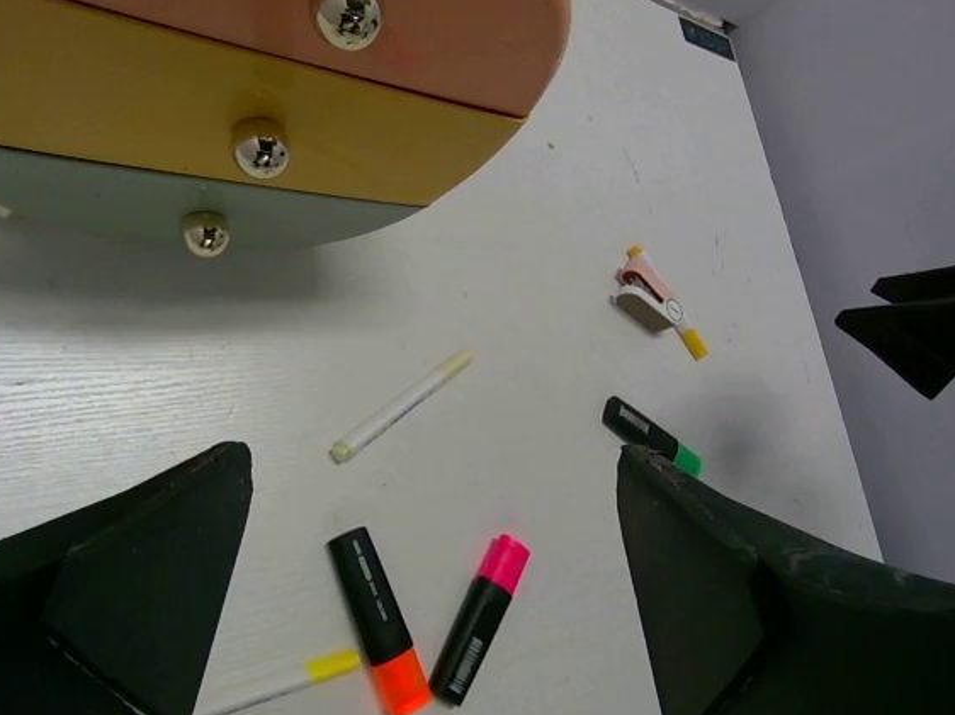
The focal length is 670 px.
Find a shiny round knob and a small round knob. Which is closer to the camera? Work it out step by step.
Shiny round knob: pixel (260, 155), depth ≈ 25.2 cm
Small round knob: pixel (349, 12), depth ≈ 19.6 cm
Depths: 19.6 < 25.2
Closer: small round knob
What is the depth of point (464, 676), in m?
0.394
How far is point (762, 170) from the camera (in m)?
0.802
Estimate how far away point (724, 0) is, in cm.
82.6
